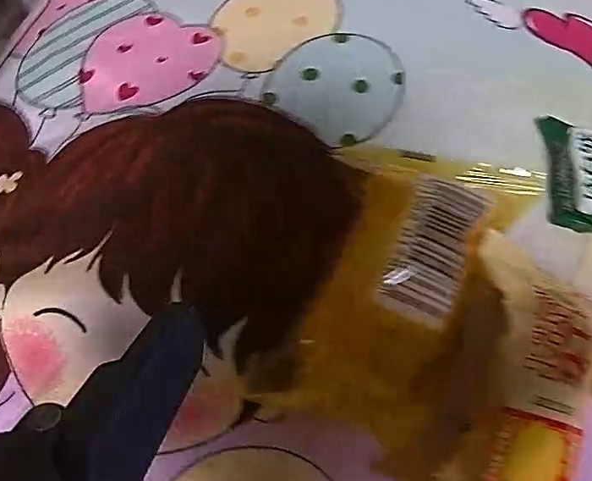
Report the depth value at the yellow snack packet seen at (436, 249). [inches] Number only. 5.6
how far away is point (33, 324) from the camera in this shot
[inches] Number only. 6.8
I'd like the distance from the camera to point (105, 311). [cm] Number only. 17.5
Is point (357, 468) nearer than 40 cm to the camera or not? yes
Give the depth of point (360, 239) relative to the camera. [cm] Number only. 14.8
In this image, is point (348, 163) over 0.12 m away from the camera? yes
